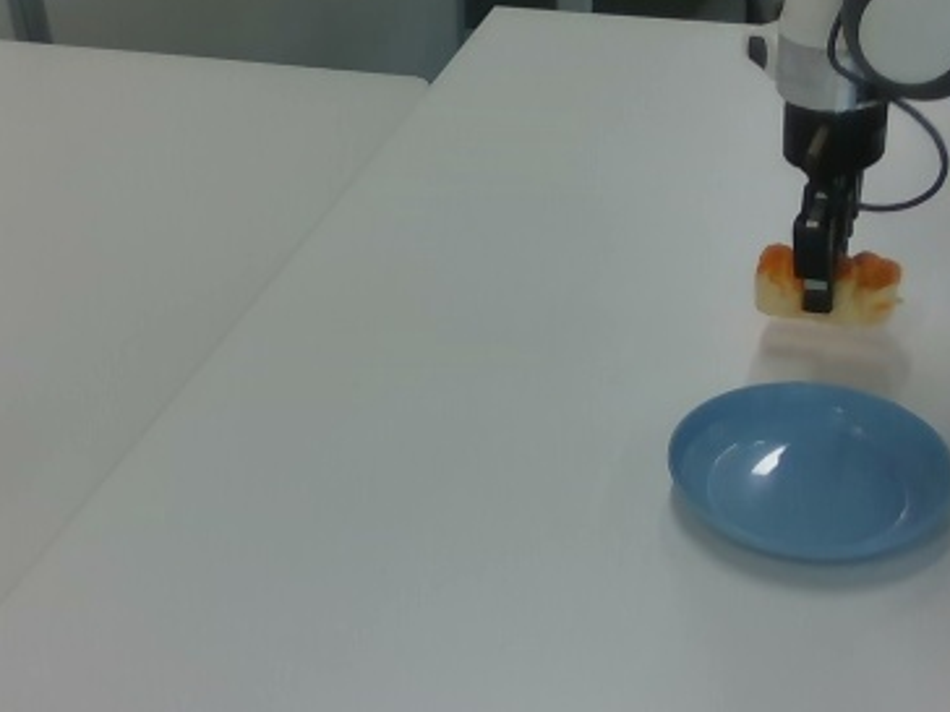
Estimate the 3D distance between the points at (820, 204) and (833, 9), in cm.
15.2
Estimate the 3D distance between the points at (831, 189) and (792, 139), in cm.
4.7
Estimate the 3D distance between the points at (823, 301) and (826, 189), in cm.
10.1
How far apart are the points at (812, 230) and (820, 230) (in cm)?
0.6
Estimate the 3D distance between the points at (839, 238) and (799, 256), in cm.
3.9
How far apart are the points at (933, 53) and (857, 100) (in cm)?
14.9
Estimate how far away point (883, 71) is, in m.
1.012
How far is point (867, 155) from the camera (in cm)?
117.2
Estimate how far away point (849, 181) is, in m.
1.224
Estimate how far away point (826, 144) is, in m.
1.166
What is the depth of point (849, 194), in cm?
120.4
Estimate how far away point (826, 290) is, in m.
1.246
